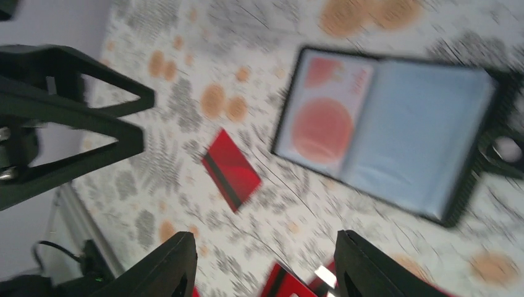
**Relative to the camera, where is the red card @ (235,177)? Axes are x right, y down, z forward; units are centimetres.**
(-3.0, 3.0, 29.1)

